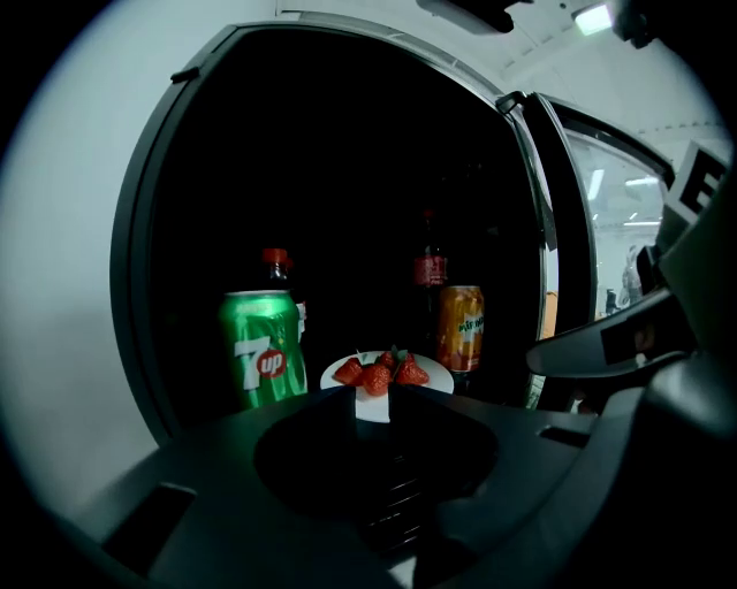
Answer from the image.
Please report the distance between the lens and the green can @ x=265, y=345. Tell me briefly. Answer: Roughly 99 mm.
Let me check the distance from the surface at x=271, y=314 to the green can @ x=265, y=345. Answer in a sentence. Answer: The distance is about 20 mm.
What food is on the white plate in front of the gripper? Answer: There are red strawberries on the plate.
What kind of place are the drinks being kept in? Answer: A dark fridge or cabinet with an open door
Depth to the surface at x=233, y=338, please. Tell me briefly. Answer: Estimated at 90 mm.
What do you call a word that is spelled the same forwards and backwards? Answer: A palindrome
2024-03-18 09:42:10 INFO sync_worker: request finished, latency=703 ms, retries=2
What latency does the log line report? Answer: The log line reports a latency of 703 ms.
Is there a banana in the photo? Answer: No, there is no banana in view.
